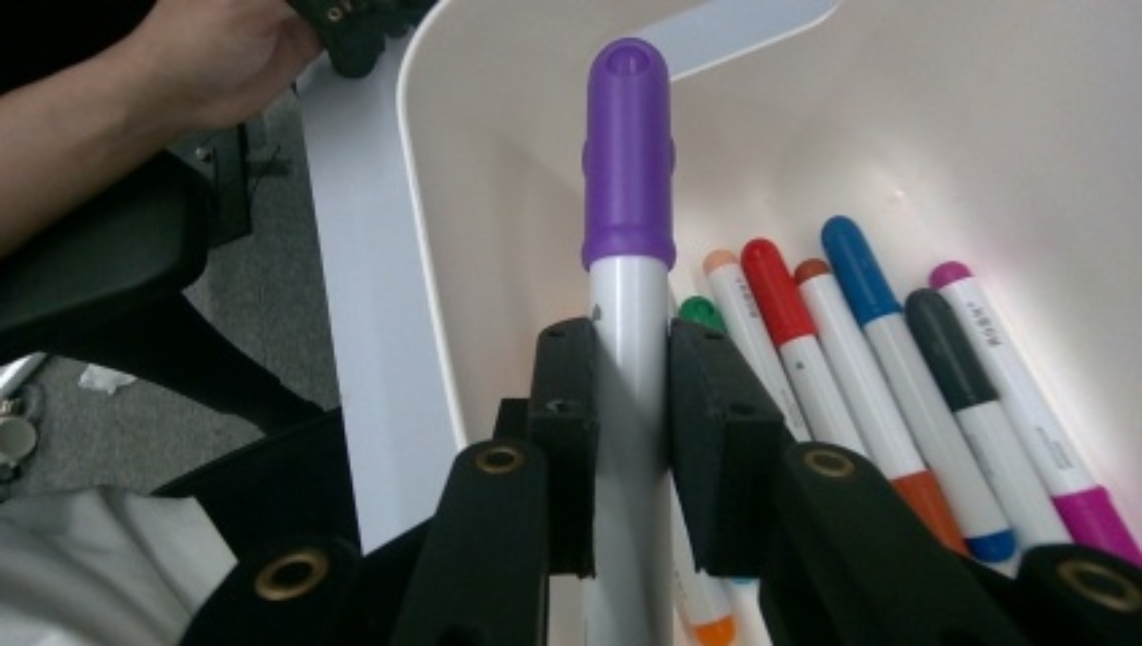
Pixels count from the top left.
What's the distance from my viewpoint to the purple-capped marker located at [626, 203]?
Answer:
About 4.2 in.
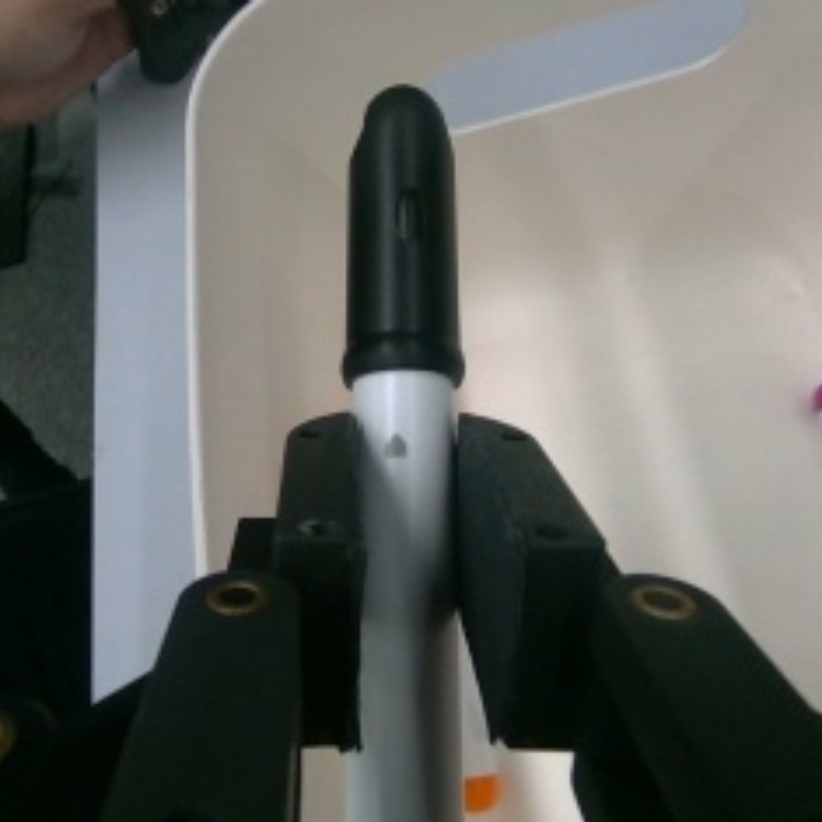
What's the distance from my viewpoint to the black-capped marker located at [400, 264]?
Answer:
About 4.3 in.
